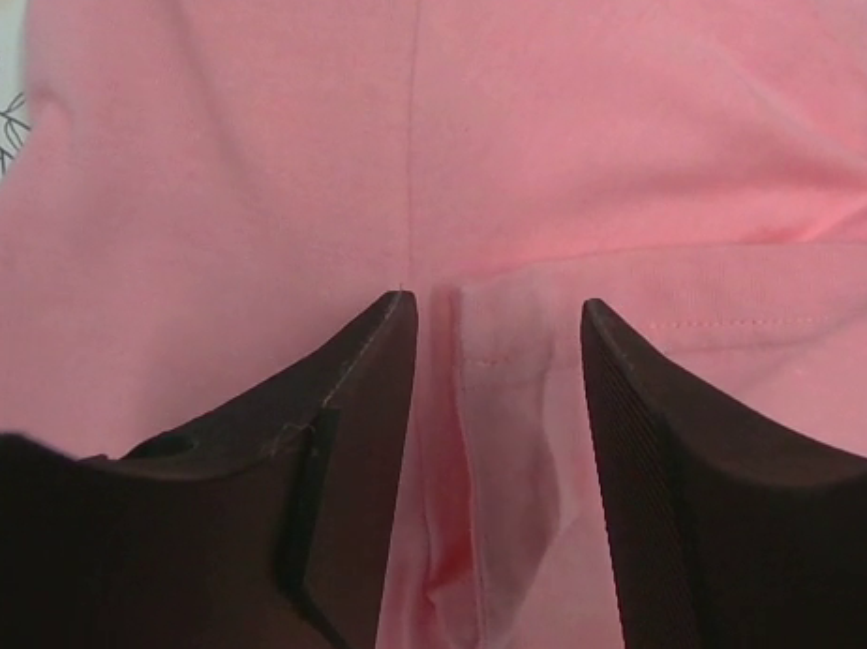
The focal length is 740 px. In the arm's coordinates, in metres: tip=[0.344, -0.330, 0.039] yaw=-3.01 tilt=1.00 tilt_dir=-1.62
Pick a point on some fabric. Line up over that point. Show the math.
Fabric: pixel (571, 64)
Where the gripper would land: (479, 310)
Offset right in the picture ≈ 0.024 m
Offset up in the picture ≈ 0.058 m
Picture right, in the arm's axes = (cos(yaw), sin(yaw)) = (cos(-3.01), sin(-3.01)) = (-0.991, -0.131)
Picture up, in the arm's axes = (-sin(yaw), cos(yaw)) = (0.131, -0.991)
Move = offset right × picture right + offset up × picture up = 0.024 × (-0.991, -0.131) + 0.058 × (0.131, -0.991) = (-0.016, -0.061) m
Target = tip + move = (0.344, -0.330) + (-0.016, -0.061) = (0.328, -0.391) m
Distance to move = √((-0.016)² + (-0.061)²) = 0.063 m
Lined up already (within 0.02 m)? 0.063 ≥ 0.02, so no
